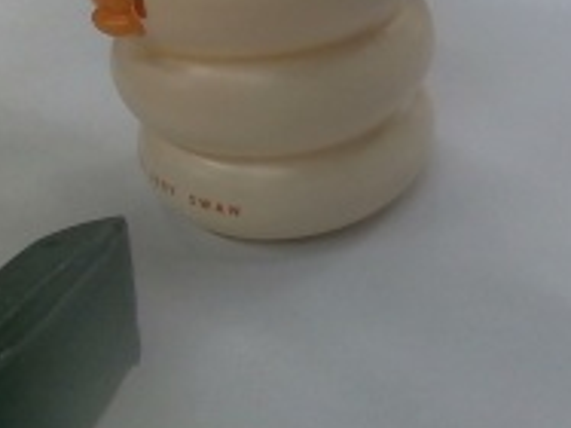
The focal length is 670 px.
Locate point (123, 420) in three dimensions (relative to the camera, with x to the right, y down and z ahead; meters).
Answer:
(-0.039, 0.051, 0.174)

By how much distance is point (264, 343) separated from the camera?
0.612 feet

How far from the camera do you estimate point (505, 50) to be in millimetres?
298

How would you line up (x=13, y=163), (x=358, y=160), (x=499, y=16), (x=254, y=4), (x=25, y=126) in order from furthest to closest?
(x=499, y=16) > (x=25, y=126) > (x=13, y=163) > (x=358, y=160) > (x=254, y=4)

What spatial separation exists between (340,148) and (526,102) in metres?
0.109

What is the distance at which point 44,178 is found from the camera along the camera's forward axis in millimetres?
265

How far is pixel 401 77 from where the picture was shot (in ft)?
0.630

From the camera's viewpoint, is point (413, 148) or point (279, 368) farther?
point (413, 148)

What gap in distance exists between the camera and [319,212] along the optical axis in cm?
20.3

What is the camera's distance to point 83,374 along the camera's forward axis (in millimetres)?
82

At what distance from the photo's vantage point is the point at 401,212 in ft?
0.724

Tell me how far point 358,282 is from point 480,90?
0.122 metres

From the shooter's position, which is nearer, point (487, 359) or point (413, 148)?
point (487, 359)

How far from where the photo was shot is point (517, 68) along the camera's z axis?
0.283 meters

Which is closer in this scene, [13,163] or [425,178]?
[425,178]

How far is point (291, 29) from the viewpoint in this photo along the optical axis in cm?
16.8

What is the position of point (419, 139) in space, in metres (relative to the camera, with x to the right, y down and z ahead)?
(0.045, -0.025, 0.216)

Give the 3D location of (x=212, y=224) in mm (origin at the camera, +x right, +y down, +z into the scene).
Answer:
(-22, 3, 213)

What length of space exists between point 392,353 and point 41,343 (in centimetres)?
11.9

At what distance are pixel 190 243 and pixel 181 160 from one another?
0.104 feet

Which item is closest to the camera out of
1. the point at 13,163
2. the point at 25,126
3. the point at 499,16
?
the point at 13,163

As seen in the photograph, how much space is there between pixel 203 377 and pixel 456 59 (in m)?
0.191

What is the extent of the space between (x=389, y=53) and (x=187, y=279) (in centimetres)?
9.1
